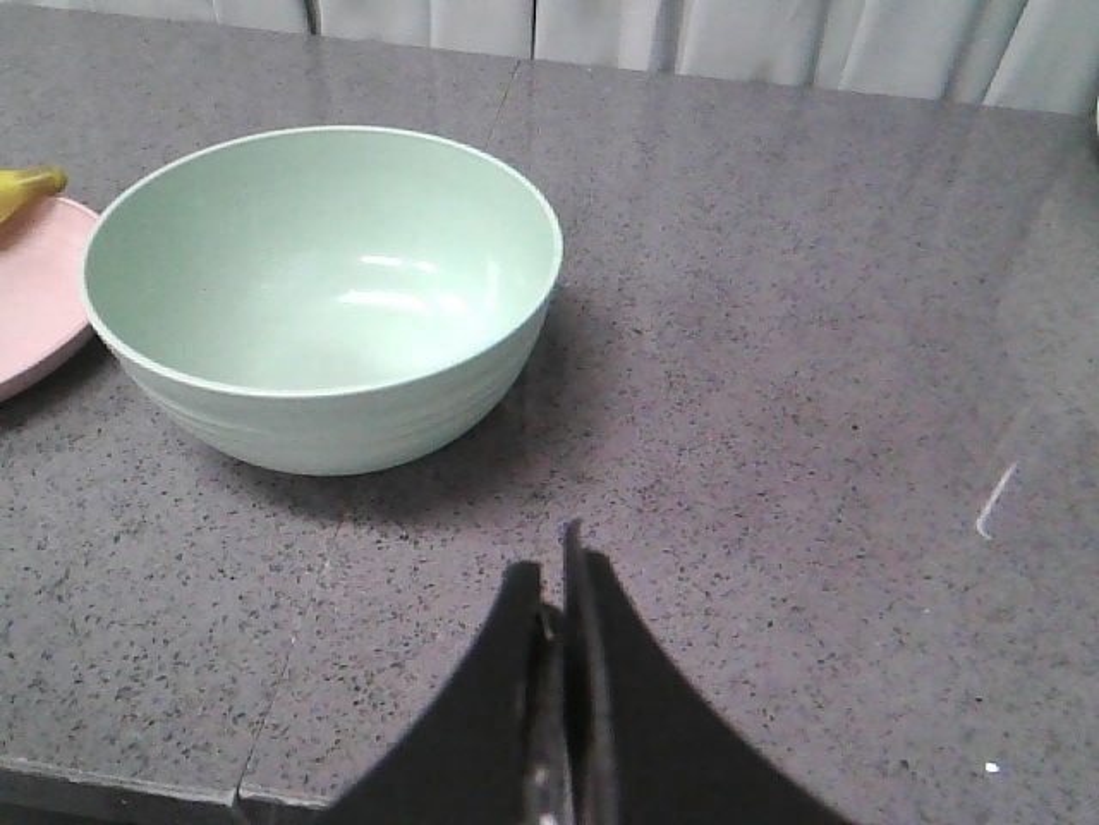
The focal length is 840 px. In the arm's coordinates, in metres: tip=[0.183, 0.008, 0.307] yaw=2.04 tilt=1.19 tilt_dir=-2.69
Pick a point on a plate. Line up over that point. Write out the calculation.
Plate: at (43, 322)
Going straight down, the gripper lands: below the image
Error right in the image ≈ -0.260 m
Error up in the image ≈ 0.291 m
Image right, in the arm's axes = (cos(yaw), sin(yaw)) = (cos(2.04), sin(2.04)) = (-0.452, 0.892)
Image up, in the arm's axes = (-sin(yaw), cos(yaw)) = (-0.892, -0.452)
Move = error right * image right + error up * image up = -0.260 * (-0.452, 0.892) + 0.291 * (-0.892, -0.452) = (-0.142, -0.363) m
New position = tip + move = (0.183, 0.008) + (-0.142, -0.363) = (0.041, -0.355) m
Distance to move = sqrt((-0.142)^2 + (-0.363)^2) = 0.390 m
Already lined up (within 0.02 m)? 0.390 >= 0.02, so no
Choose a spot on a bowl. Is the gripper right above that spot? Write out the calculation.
Bowl: at (321, 293)
Going straight down, the gripper lands: below the image
Error right in the image ≈ -0.116 m
Error up in the image ≈ 0.306 m
Image right, in the arm's axes = (cos(yaw), sin(yaw)) = (cos(2.04), sin(2.04)) = (-0.452, 0.892)
Image up, in the arm's axes = (-sin(yaw), cos(yaw)) = (-0.892, -0.452)
Move = error right * image right + error up * image up = -0.116 * (-0.452, 0.892) + 0.306 * (-0.892, -0.452) = (-0.221, -0.242) m
New position = tip + move = (0.183, 0.008) + (-0.221, -0.242) = (-0.038, -0.234) m
Distance to move = sqrt((-0.221)^2 + (-0.242)^2) = 0.328 m
Lined up (within 0.02 m)? 0.328 >= 0.02, so no
